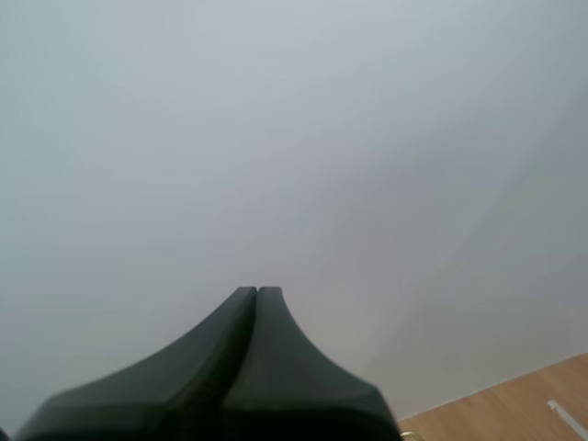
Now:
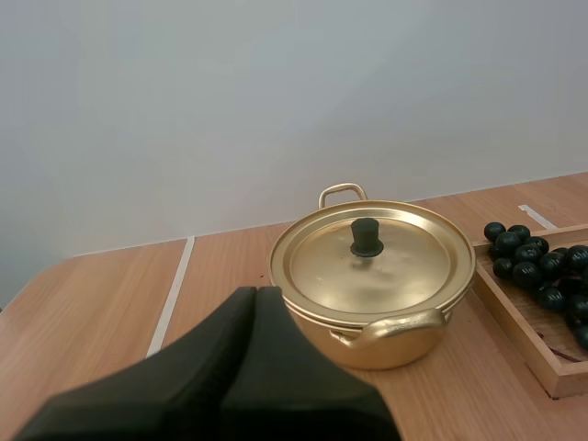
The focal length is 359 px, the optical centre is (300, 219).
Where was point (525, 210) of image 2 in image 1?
[555, 409]
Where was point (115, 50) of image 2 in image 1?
hidden
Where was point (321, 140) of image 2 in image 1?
[371, 377]
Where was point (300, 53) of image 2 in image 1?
[345, 328]
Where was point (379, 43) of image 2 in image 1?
[402, 307]
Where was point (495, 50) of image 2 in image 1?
[491, 289]
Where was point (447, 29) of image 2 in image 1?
[451, 287]
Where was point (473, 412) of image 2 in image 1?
out of view
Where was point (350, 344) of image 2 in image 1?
out of view
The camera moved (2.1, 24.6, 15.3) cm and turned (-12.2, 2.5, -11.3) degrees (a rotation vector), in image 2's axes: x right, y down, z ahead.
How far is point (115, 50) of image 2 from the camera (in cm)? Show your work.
Same point in image 1: hidden, so can't triangulate
Estimated depth ≈ 39.2 cm
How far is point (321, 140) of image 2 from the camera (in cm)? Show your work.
Same point in image 1: (371, 377)
Lens distortion: small
With the camera's turn undone = (371, 377) rotated by (12.2, -2.5, 11.3) degrees = (328, 300)
Shift in y = 300 - 140 = 160 px
Pixels from centre = 300 - 219 = 81 px
Depth = (focal length * move down - pixels from centre * move ahead) / shift = (359 * 24.6 - 81 * 15.3) / 160 = (8831.4 - 1239.3) / 160 = 7592.1 / 160 = 47.5 cm
